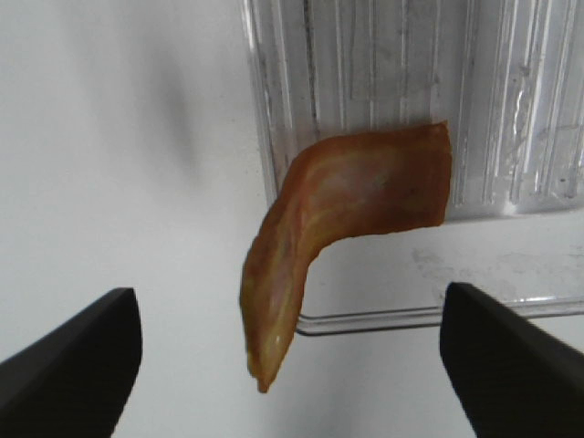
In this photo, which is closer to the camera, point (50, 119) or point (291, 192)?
point (291, 192)

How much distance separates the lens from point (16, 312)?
207mm

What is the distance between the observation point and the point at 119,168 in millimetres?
176

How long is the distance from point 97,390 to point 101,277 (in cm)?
11.2

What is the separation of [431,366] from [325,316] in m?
0.097

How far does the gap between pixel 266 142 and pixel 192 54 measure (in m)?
0.041

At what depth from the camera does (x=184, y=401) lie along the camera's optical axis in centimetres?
23.4

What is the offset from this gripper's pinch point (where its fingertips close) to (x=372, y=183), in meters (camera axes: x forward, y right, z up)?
(0.054, 0.032, 0.038)

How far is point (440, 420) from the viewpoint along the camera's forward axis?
241mm

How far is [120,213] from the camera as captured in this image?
0.185m

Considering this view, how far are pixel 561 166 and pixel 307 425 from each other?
0.177 metres

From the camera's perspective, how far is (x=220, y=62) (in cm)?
15.9

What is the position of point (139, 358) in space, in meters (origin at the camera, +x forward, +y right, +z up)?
(0.118, -0.039, -0.042)

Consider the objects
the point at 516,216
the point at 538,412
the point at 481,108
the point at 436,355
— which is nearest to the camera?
the point at 538,412

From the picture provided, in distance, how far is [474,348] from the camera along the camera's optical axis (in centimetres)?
10.3

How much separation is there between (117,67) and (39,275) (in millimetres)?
101

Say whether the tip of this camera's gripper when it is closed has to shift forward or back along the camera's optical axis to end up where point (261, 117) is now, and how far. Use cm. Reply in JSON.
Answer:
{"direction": "forward", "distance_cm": 4.7}

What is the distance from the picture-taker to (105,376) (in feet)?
0.325

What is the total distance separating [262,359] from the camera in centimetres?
11.1

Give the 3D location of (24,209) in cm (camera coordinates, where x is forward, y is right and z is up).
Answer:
(18.4, -10.8, -0.4)

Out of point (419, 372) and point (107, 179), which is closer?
point (107, 179)

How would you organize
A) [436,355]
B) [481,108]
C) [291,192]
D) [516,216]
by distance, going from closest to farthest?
[291,192]
[481,108]
[516,216]
[436,355]

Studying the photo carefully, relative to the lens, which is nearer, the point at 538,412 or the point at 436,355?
the point at 538,412

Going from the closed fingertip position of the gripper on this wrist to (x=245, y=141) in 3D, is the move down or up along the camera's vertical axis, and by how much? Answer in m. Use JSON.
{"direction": "up", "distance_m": 0.054}

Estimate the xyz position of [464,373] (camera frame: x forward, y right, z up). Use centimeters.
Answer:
(10.8, 4.1, -4.2)

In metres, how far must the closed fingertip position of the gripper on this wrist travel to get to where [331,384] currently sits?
0.127
